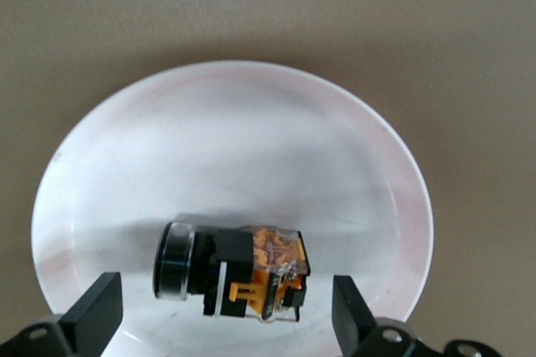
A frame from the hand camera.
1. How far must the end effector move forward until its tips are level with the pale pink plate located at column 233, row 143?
About 0.009 m
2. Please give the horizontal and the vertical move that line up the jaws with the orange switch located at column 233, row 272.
Right by 0.002 m; up by 0.011 m
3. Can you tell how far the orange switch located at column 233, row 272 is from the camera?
About 0.152 m
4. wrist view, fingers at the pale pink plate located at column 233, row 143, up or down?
Up
